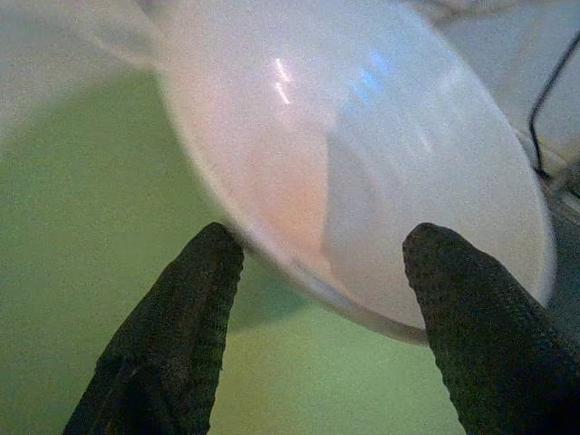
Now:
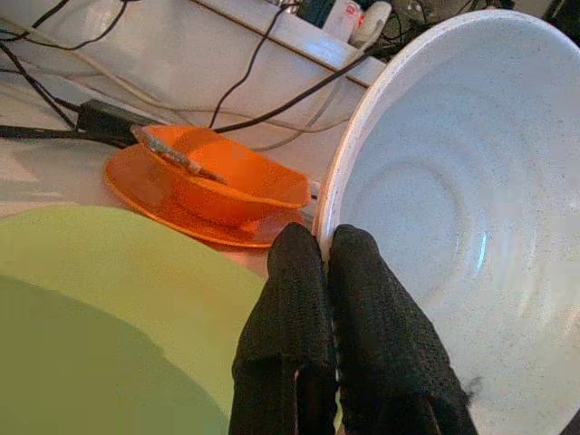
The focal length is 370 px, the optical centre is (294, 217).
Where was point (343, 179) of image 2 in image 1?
moved
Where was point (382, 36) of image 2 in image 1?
out of view
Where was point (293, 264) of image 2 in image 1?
on the gripper
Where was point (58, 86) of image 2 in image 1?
out of view
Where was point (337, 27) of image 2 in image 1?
out of view
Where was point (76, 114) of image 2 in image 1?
out of view
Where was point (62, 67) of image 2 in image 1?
out of view
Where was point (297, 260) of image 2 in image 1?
on the gripper
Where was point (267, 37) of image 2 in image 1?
out of view
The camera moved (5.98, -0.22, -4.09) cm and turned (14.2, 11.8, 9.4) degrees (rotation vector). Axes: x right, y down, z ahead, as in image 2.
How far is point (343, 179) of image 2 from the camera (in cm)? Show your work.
Same point in image 1: it moved, so can't triangulate
Depth: about 9.0 cm
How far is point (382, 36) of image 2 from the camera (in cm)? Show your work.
Same point in image 1: out of view, so can't triangulate
Depth: about 51.1 cm
